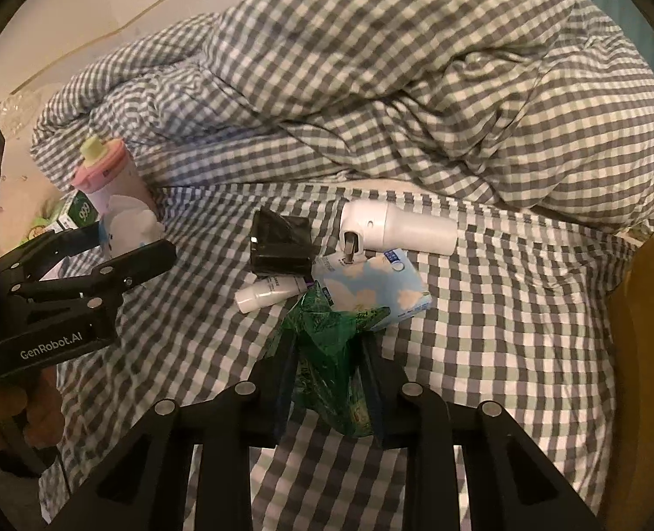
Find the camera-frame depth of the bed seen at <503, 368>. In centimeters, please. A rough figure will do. 15 cm
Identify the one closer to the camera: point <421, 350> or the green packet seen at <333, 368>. the green packet seen at <333, 368>
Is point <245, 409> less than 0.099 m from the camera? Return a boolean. true
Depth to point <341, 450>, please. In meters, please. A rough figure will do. 0.14 m
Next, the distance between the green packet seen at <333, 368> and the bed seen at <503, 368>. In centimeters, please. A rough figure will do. 13 cm
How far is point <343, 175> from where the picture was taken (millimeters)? 311 mm
